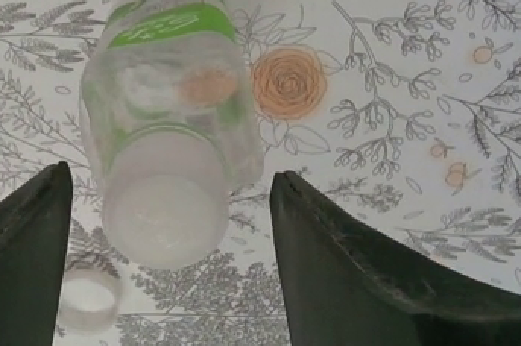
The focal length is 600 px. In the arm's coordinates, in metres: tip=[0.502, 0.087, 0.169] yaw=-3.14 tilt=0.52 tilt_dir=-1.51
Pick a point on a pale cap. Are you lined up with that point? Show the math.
Pale cap: at (91, 299)
Spot straight below the gripper: (172, 157)
Error right in the image ≈ -0.055 m
Error up in the image ≈ -0.164 m
Image right, in the arm's axes = (cos(yaw), sin(yaw)) = (cos(-3.14), sin(-3.14)) = (-1.000, -0.002)
Image up, in the arm's axes = (-sin(yaw), cos(yaw)) = (0.002, -1.000)
Move = error right × image right + error up × image up = -0.055 × (-1.000, -0.002) + (-0.164) × (0.002, -1.000) = (0.055, 0.164) m
Target = tip + move = (0.502, 0.087) + (0.055, 0.164) = (0.557, 0.251) m
Distance to move = √(0.055² + 0.164²) = 0.173 m
Lined up (within 0.02 m)? 0.173 ≥ 0.02, so no
